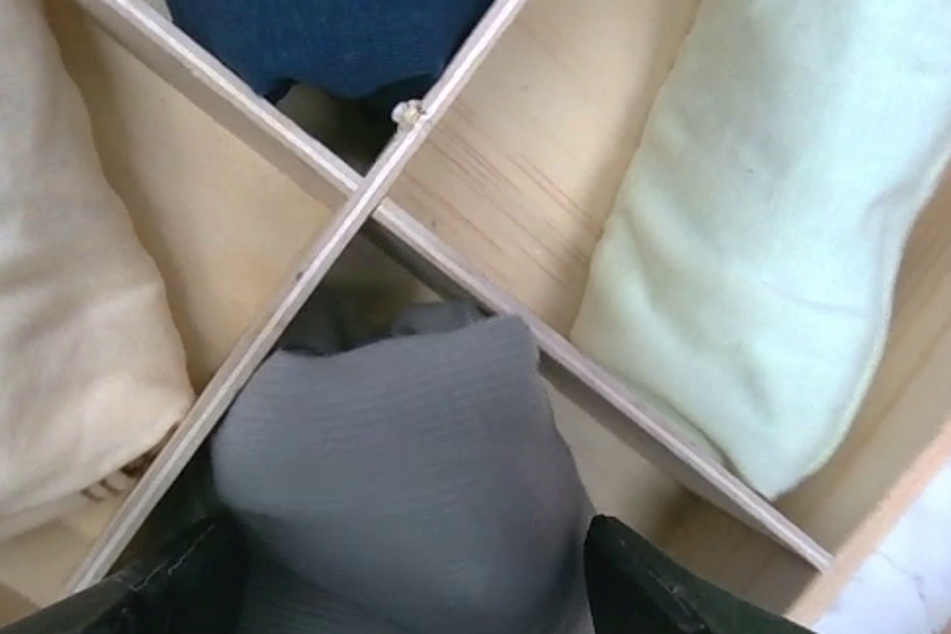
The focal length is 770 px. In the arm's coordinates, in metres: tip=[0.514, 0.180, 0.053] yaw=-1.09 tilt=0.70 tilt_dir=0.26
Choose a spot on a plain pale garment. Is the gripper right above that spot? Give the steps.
Plain pale garment: at (822, 90)
Where the gripper would land: (414, 534)
Offset right in the picture: about 0.067 m
Offset up in the picture: about 0.078 m
Picture right, in the arm's axes = (cos(yaw), sin(yaw)) = (cos(-1.09), sin(-1.09)) = (0.462, -0.887)
Picture up, in the arm's axes = (-sin(yaw), cos(yaw)) = (0.887, 0.462)
Move = offset right * picture right + offset up * picture up = 0.067 * (0.462, -0.887) + 0.078 * (0.887, 0.462) = (0.100, -0.023) m
Target = tip + move = (0.514, 0.180) + (0.100, -0.023) = (0.614, 0.157) m
Length of the move = sqrt(0.100^2 + (-0.023)^2) = 0.103 m
Lined up (within 0.02 m)? 0.103 >= 0.02, so no
